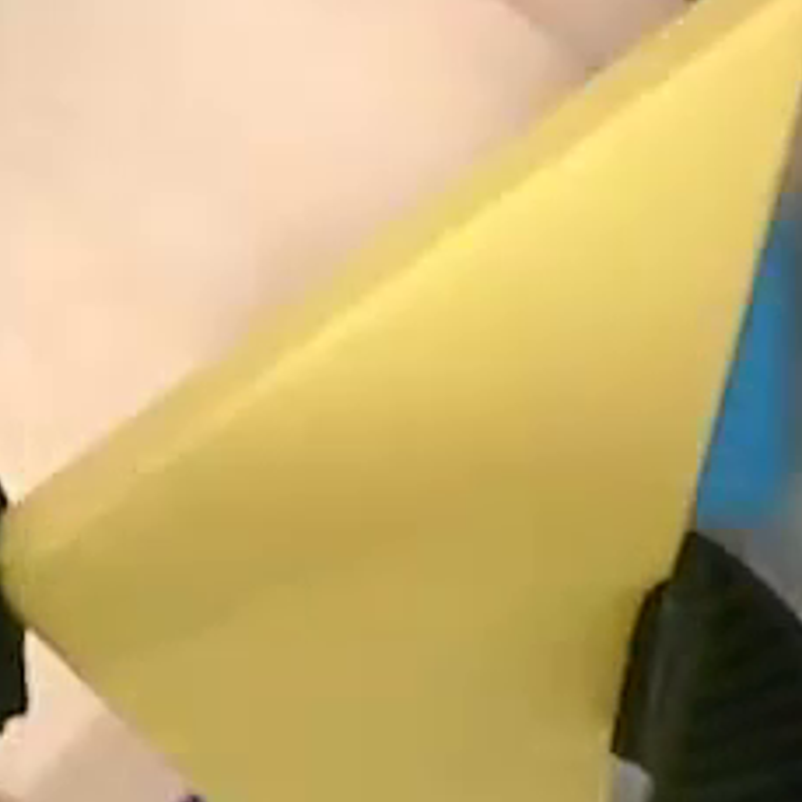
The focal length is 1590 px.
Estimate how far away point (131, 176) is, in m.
0.145
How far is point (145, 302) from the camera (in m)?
0.151
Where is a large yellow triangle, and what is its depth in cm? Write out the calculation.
Position in the image: (422, 520)
Edges: (177, 386), (689, 531)
Size in pixels = √((689 − 177)² + (531 − 386)²) = 532 px
Physical size ≈ 4.0 cm
Depth = focal length × physical size / size in pixels = 1590 × 4.0 / 532 = 12.0 cm
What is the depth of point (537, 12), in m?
0.138
